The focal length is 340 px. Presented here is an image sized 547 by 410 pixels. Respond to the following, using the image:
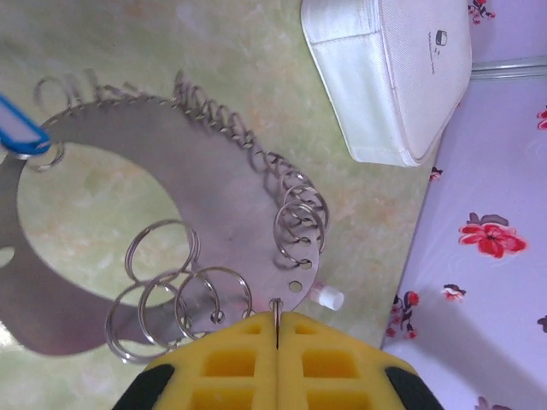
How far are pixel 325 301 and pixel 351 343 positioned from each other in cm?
39.3

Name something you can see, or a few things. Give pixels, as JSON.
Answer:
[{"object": "keyring", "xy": [260, 160]}, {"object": "blue-headed key", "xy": [21, 131]}]

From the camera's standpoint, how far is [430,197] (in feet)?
2.57

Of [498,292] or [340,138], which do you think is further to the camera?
[498,292]

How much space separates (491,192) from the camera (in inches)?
27.76

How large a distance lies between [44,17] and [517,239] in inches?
31.24

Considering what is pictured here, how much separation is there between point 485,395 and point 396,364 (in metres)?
0.76

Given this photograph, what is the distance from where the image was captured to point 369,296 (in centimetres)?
63.6

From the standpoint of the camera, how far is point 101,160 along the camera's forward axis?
9.98 inches

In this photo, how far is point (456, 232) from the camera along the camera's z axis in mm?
728

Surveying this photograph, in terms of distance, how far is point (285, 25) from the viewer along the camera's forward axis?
35.8 cm

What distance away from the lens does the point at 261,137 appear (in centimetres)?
36.4

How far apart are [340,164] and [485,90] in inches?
20.28

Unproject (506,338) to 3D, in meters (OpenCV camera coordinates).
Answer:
(0.443, 0.255, 0.632)

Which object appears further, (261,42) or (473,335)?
(473,335)

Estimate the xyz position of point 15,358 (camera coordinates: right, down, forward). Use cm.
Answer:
(-18.4, 11.0, 23.7)

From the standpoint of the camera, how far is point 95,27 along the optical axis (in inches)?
9.20

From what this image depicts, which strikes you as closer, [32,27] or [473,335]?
[32,27]
